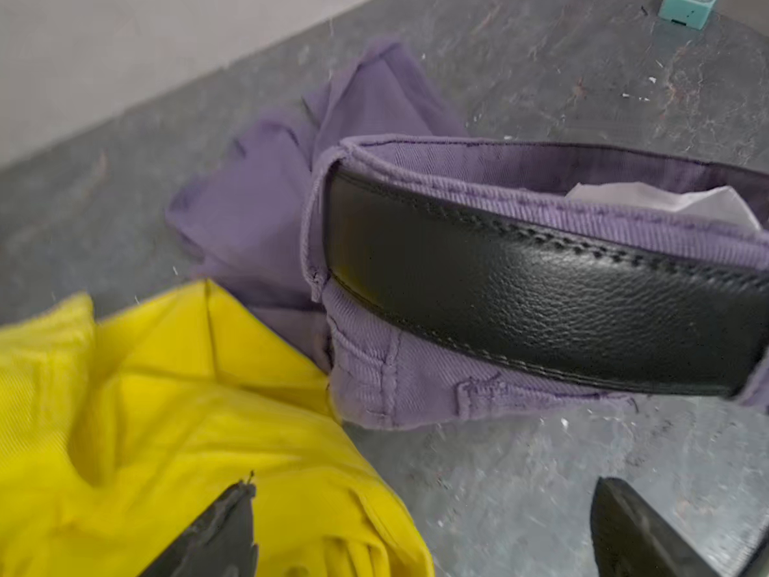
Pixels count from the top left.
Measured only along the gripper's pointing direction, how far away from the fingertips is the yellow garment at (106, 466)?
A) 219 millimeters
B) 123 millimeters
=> B) 123 millimeters
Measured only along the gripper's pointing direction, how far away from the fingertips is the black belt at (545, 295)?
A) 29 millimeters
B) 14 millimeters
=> A) 29 millimeters
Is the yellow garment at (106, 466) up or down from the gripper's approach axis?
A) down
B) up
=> A) down
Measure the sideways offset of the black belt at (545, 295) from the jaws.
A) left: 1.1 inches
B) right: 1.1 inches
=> B) right: 1.1 inches
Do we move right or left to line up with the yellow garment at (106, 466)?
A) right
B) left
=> B) left
